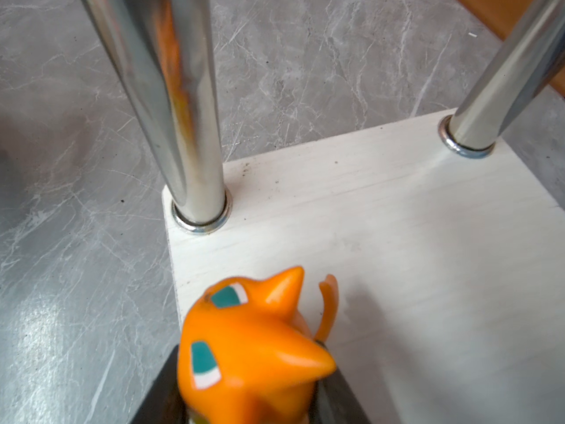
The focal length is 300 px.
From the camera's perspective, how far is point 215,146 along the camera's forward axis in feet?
0.356

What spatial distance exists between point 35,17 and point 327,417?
44.8 cm

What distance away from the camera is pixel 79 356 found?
0.172 meters

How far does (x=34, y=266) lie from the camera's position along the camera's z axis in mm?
189

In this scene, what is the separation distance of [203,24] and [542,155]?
0.315m

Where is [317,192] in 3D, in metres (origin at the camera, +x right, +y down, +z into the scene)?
(0.017, -0.010, 0.160)

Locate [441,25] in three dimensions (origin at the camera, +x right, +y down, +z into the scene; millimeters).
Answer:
(178, -200, 346)

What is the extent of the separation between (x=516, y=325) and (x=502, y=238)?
0.038 meters

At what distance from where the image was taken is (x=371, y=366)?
0.422ft

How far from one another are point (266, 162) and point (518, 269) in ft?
0.423

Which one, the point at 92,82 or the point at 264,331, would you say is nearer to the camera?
the point at 264,331

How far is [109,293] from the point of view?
188 mm

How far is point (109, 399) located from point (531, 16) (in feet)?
0.880

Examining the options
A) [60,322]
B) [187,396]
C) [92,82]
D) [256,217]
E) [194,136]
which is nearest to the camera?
[187,396]

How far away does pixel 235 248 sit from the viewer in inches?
5.58

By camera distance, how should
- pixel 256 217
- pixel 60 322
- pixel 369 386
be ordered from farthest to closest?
pixel 60 322 → pixel 256 217 → pixel 369 386

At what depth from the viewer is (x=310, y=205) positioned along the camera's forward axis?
156 mm

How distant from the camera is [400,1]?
36.2 cm

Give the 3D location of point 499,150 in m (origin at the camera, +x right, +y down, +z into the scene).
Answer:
(0.123, -0.034, 0.185)

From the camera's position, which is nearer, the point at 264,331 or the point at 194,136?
the point at 264,331

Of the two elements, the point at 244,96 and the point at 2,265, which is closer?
the point at 2,265

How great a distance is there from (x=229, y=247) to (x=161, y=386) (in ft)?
0.248

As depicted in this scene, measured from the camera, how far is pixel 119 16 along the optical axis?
59 mm
